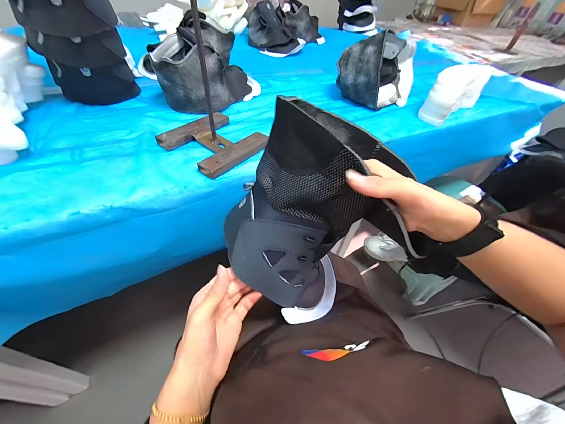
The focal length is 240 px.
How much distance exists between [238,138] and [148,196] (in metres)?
0.23

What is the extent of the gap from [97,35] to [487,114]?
1.07m

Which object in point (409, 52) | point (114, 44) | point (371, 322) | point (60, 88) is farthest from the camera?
point (409, 52)

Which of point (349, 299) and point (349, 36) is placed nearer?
point (349, 299)

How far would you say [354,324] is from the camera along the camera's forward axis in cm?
39.6

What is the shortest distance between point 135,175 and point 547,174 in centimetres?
113.2

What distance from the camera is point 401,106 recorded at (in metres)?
0.74

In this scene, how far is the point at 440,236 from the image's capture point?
270 millimetres

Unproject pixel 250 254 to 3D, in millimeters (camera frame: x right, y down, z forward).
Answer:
(-42, 56, 317)

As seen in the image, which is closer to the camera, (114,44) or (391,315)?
(114,44)

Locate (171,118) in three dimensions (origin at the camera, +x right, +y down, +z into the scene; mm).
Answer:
(-259, -218, 554)

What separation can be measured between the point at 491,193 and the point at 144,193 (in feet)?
4.06

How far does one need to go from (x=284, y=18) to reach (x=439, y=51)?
878mm

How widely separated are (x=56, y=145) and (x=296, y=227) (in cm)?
49.4

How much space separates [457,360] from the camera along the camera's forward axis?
3.092ft

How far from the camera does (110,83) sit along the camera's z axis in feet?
1.80

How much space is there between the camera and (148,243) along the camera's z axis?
0.42 meters

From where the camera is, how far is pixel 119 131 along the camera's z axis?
1.654 feet

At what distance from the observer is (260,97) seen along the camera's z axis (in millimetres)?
674

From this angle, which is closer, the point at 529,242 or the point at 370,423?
the point at 370,423

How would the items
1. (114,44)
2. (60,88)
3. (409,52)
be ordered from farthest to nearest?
1. (409,52)
2. (60,88)
3. (114,44)

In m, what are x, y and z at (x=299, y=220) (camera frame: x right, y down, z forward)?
(0.022, 0.011, 0.299)

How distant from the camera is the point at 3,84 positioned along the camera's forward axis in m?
0.41
